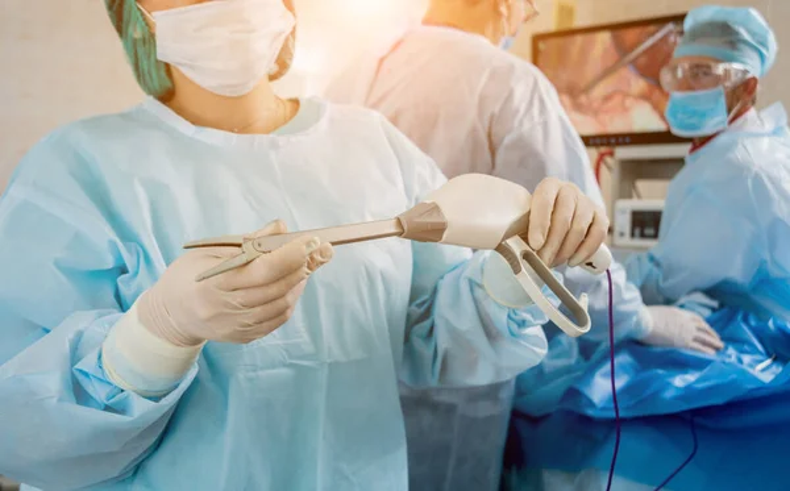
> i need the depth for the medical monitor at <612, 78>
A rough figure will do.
2.2 m
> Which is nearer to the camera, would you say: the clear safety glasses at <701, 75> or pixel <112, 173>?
Pixel <112, 173>
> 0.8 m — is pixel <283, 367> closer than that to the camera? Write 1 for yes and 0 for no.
0
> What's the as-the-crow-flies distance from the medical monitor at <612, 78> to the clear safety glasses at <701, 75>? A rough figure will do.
0.3 m
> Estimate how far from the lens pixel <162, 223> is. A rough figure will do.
1.3 m
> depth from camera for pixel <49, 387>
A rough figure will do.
1.1 m
